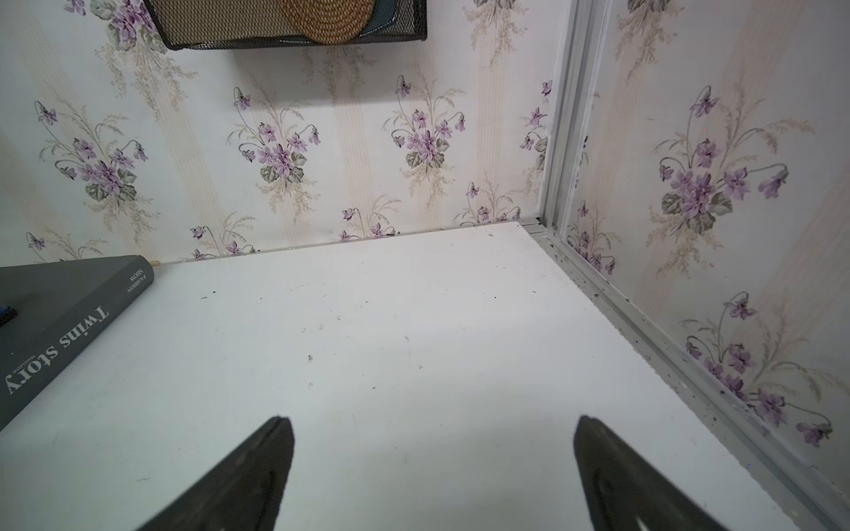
The arm's lateral step to align the jaws with the dark book near (75, 316) is 350 millimeters left.
To be level with the dark book near (75, 316), the gripper must still advance 177 millimeters.
